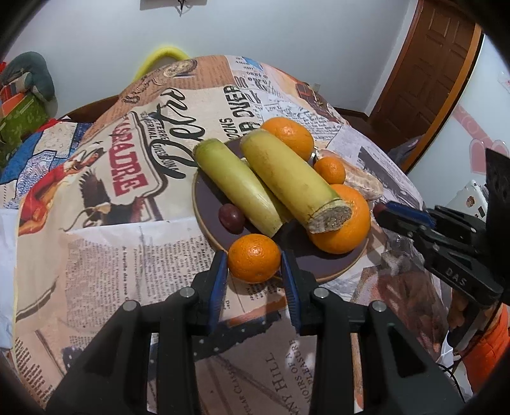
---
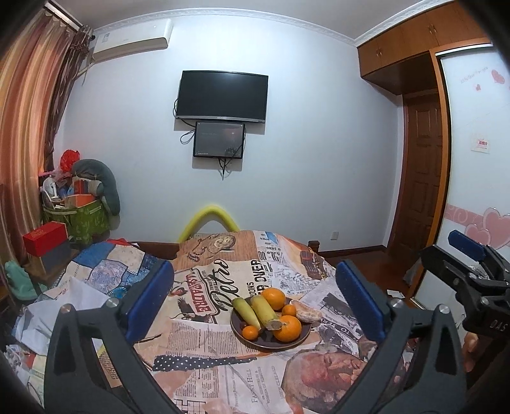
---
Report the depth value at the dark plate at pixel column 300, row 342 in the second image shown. Roughly 0.346 m
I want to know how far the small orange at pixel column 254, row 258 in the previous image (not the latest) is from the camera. Roughly 0.112 m
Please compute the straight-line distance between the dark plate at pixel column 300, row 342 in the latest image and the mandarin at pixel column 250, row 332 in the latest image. Roughly 0.115 m
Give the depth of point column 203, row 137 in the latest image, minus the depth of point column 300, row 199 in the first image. 1.291 m
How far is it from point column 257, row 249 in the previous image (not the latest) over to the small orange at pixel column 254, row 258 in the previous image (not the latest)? Roughly 0.006 m
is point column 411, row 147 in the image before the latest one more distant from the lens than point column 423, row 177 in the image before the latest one Yes
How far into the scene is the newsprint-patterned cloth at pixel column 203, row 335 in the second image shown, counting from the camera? Roughly 0.349 m
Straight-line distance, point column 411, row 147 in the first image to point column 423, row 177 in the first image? Roughly 0.453 m
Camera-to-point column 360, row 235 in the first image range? Roughly 0.147 m
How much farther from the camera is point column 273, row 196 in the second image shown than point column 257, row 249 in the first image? 1.602 m
